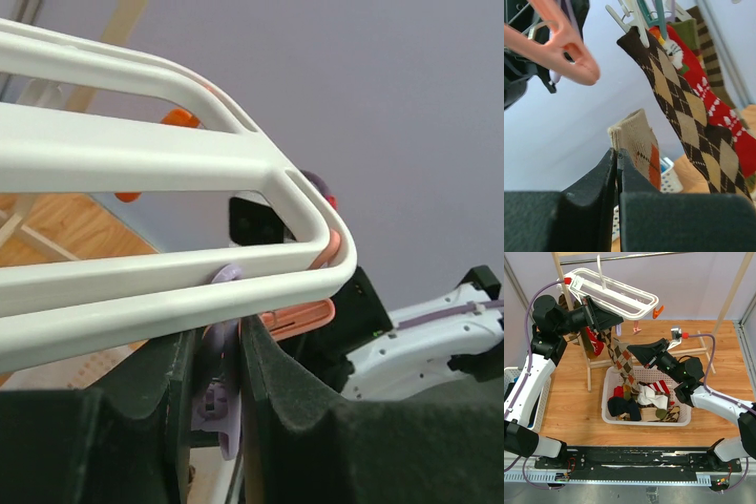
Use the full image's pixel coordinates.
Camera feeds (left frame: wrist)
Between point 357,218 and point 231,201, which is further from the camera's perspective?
point 357,218

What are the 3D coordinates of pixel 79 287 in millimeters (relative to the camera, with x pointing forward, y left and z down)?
(96, 37, 8)

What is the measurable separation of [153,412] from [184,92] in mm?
167

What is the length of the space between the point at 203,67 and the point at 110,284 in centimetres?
72.5

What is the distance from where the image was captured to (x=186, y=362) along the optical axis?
9.7 centimetres

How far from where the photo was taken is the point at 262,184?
0.172 meters

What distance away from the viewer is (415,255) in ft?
2.772

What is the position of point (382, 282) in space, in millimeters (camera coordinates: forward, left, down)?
(884, -247, 59)

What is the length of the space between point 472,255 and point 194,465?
1.934 ft

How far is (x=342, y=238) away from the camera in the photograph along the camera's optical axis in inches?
6.39

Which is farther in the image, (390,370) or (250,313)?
(390,370)

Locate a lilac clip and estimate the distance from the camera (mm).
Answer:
[221, 367], 128 mm

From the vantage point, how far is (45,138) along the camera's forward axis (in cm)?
11.2

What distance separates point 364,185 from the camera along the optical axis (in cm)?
79.9

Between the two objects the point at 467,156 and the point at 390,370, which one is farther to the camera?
the point at 467,156

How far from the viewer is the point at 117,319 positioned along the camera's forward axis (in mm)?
93

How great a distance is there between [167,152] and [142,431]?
0.107 m

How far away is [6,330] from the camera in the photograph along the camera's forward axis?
79 mm
